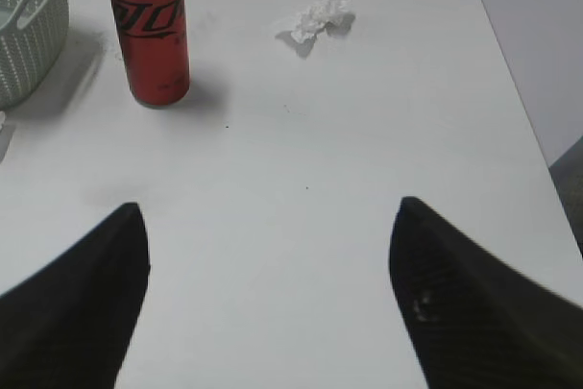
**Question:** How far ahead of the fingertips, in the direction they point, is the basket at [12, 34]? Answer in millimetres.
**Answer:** around 276 mm

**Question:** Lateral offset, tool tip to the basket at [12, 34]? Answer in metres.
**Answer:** 0.197 m to the left

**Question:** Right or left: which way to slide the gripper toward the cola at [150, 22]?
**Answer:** left

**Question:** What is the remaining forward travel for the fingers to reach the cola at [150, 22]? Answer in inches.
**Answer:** around 10.7 in

